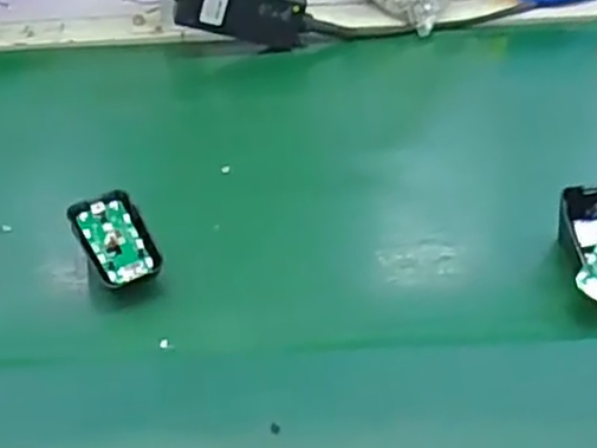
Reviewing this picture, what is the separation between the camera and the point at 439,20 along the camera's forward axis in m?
0.786

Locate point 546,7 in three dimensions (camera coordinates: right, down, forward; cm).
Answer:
(24.2, -21.2, 79.9)

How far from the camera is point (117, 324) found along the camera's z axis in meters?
0.496

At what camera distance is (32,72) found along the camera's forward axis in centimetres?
78.8

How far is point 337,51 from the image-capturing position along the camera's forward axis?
78.2 centimetres

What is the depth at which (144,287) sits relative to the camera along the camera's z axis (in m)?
0.520

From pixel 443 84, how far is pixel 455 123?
0.159ft

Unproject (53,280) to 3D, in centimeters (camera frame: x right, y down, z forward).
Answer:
(-16.5, 3.8, 53.3)

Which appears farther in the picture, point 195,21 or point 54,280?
point 195,21

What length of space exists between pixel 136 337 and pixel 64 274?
0.086m

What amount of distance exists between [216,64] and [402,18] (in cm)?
18.7

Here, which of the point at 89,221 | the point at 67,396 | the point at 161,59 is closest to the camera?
the point at 67,396

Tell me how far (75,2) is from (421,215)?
432 millimetres

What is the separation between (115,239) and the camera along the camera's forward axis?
516 millimetres

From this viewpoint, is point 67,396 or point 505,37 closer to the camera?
point 67,396

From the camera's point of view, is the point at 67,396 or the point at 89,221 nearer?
the point at 67,396

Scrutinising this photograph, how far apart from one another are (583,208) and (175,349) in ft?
0.895

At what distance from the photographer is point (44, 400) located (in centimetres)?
44.5

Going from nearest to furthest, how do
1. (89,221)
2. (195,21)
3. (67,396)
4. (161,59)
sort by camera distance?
(67,396) → (89,221) → (195,21) → (161,59)

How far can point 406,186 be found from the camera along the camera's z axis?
0.842 meters

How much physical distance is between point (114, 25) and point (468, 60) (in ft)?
1.201

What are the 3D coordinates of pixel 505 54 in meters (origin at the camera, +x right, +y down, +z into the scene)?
(0.219, -0.179, 0.863)

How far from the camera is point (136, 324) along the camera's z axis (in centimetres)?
49.6
